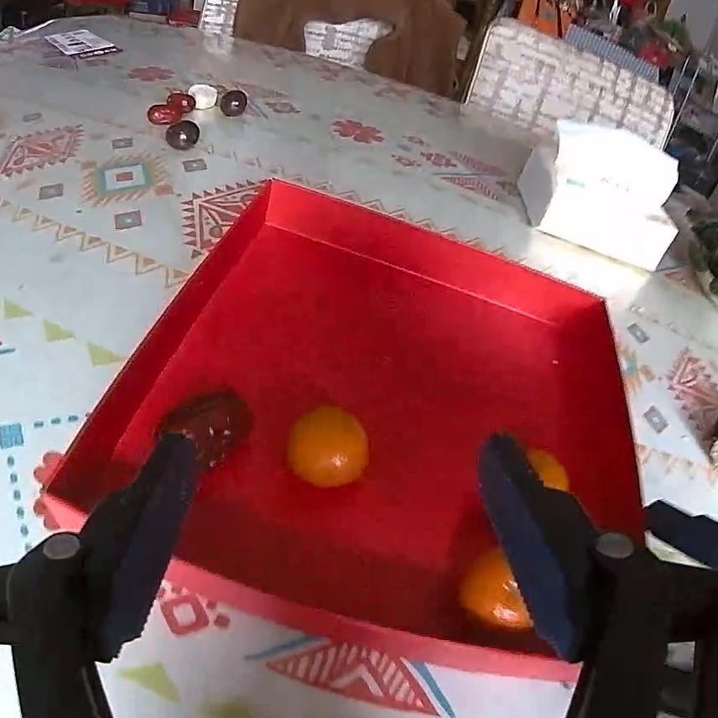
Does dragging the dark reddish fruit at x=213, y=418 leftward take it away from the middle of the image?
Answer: Yes.
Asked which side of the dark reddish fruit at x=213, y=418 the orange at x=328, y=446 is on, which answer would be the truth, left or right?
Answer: Right.
